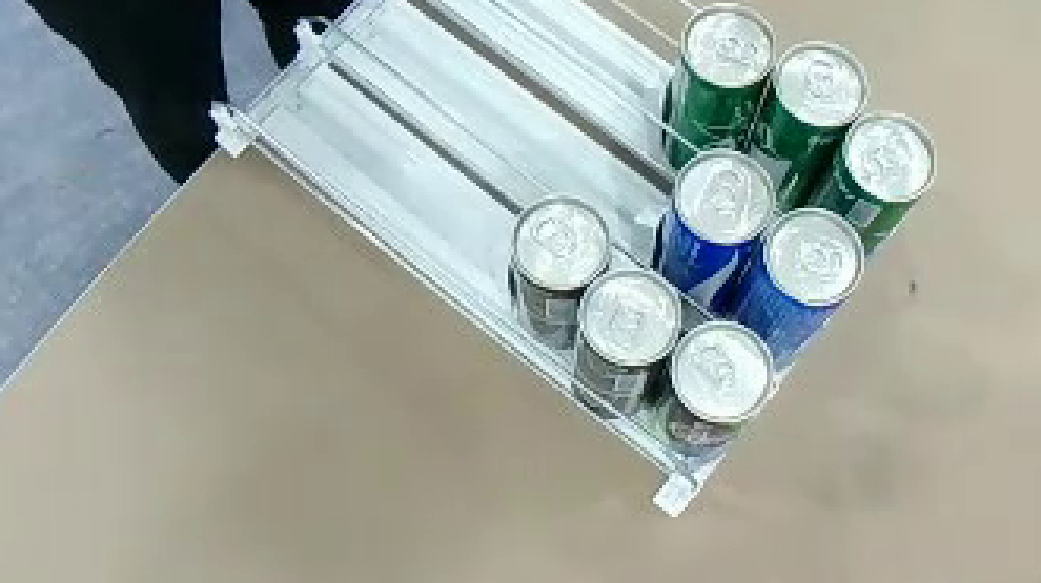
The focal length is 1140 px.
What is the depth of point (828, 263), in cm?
56.0
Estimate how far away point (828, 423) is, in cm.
67.9
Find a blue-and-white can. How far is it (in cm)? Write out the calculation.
Pixel: (720, 209)
Edge pixels: (674, 198), (747, 247)
Size in pixels = √((747 - 674)² + (247 - 198)²) = 88 px
True size ≈ 4.4 cm
Depth = focal length · true size / size in pixels = 1140 · 4.4 / 88 = 57.0 cm
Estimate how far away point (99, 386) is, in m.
0.659
